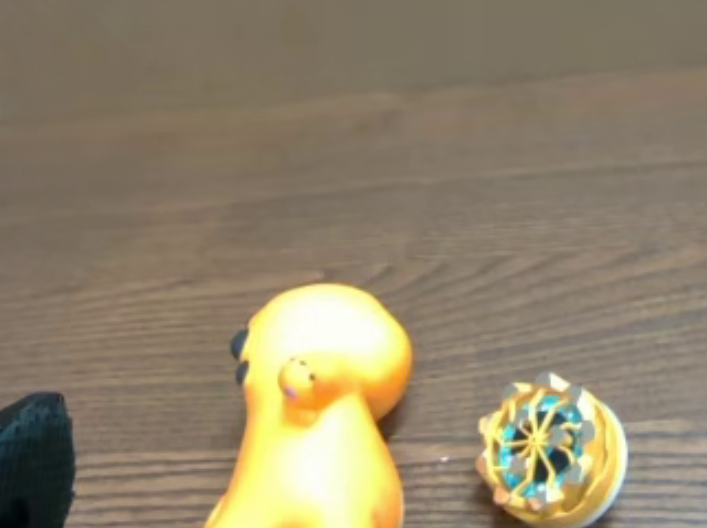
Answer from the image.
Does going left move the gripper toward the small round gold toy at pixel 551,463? No
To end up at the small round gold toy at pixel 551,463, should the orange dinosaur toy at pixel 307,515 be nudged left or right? Right
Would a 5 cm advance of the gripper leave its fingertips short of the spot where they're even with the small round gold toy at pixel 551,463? Yes
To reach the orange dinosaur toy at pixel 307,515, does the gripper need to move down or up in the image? Down
